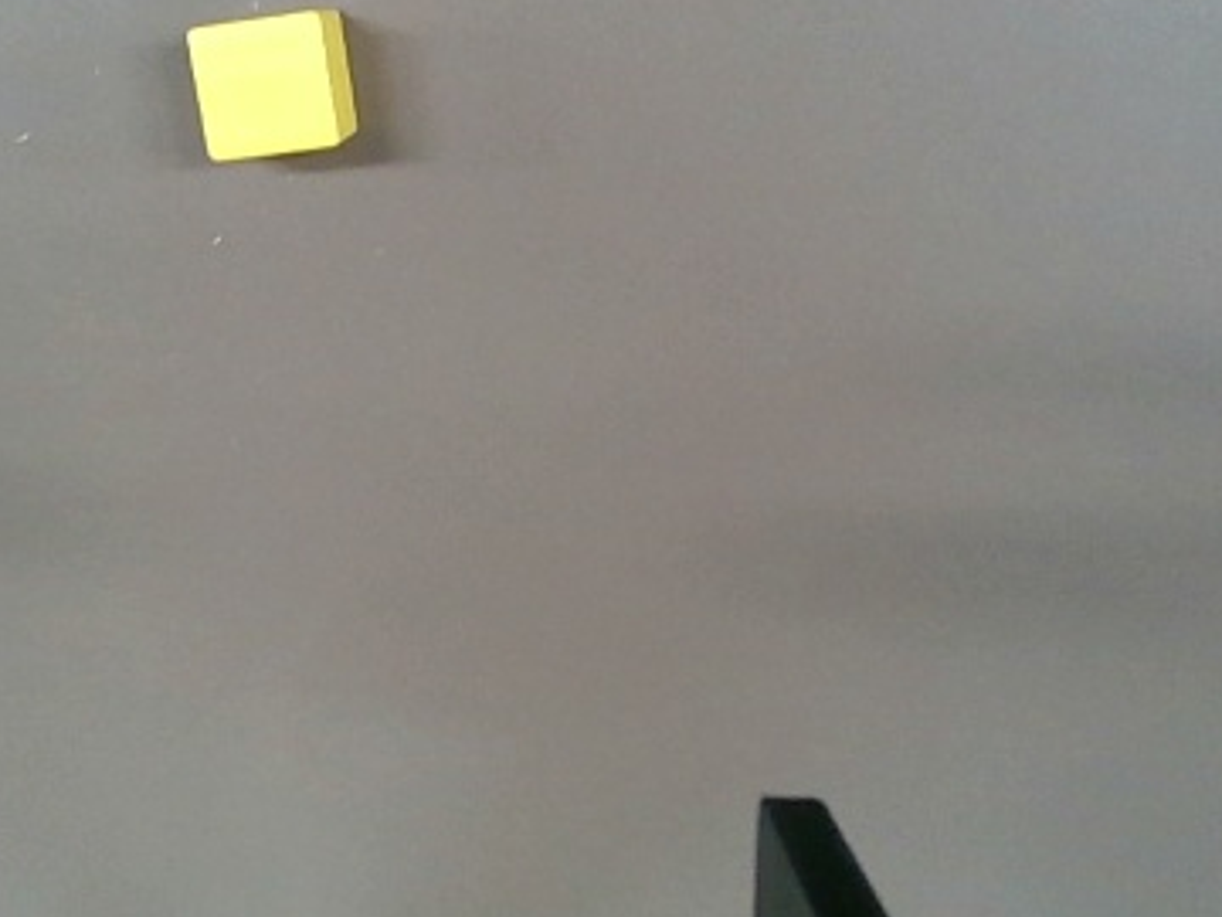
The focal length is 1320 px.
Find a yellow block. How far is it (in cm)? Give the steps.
Pixel: (276, 93)
Opposite edges: (199, 97), (347, 75)
Size in the image = sqrt((347 - 199)^2 + (97 - 75)^2) = 150 px
Actual size: about 5.4 cm
Depth = focal length * actual size / size in the image = 1320 * 5.4 / 150 = 47.5 cm
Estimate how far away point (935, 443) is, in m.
0.54
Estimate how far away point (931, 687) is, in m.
0.57
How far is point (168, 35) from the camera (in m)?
0.52
